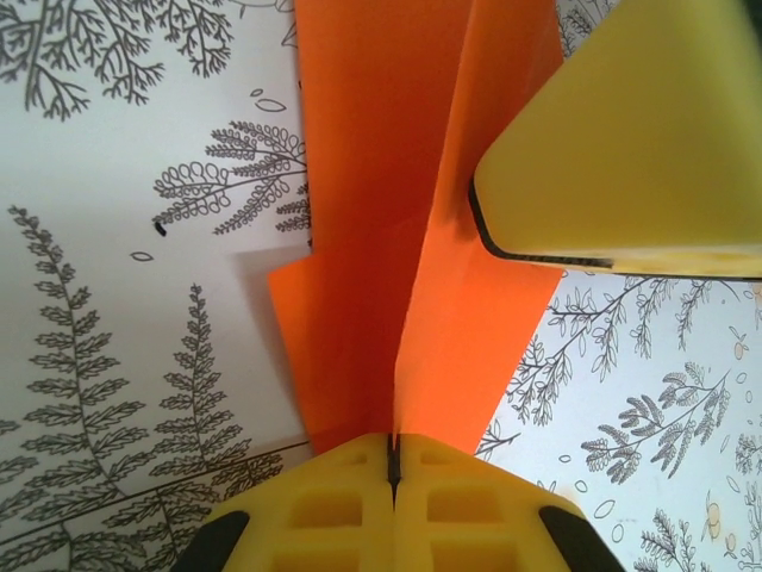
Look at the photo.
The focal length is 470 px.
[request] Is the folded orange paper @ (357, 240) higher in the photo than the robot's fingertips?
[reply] yes
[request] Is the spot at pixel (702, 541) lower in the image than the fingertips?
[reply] yes
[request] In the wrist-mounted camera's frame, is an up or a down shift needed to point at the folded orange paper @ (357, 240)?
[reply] up
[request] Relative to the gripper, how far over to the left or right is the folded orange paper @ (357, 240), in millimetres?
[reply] left by 8
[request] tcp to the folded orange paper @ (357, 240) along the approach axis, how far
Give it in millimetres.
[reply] 25
